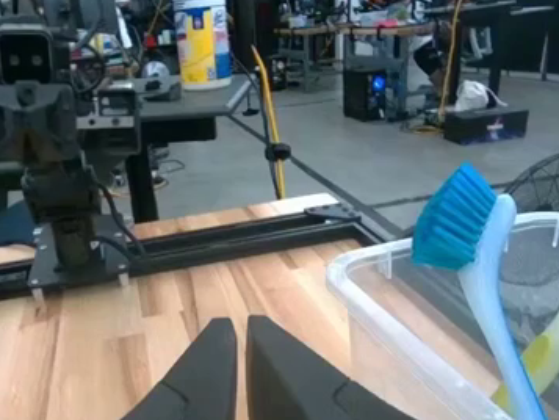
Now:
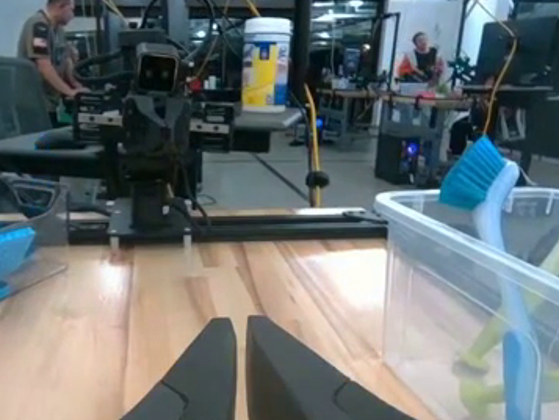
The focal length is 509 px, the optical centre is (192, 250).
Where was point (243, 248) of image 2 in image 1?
[190, 277]
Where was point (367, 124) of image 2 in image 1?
[330, 59]
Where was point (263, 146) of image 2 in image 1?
[208, 133]
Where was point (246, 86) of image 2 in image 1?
[183, 62]
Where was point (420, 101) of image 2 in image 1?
[381, 30]
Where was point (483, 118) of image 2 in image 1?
[447, 42]
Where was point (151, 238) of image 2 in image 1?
[79, 284]
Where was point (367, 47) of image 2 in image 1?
out of view
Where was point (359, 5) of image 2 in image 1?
out of view
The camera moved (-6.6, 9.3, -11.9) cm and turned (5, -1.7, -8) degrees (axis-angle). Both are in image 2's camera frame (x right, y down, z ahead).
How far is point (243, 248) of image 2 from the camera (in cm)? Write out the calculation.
Same point in image 1: (190, 277)
Lens distortion: small
Corrected for the turn = (190, 277) rotated by (-5, 1.7, 8) degrees = (198, 322)
Parallax in y = 322 − 248 = 74 px
Pixels from centre = 322 − 250 = 72 px
Depth = (focal length × move down − pixels from centre × move ahead) ÷ parallax = (509 × 9.3 − 72 × (-11.9)) ÷ 74 = (4733.7 − (-856.8)) ÷ 74 = 5590.5 ÷ 74 = 75.5 cm
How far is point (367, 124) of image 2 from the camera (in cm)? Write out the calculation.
Same point in image 1: (330, 59)
Lens distortion: small
Corrected for the turn = (330, 59) rotated by (-5, 1.7, 8) degrees = (364, 128)
Parallax in y = 128 − 124 = 4 px, too small to triangulate
Estimated depth ≈ 624.9 cm
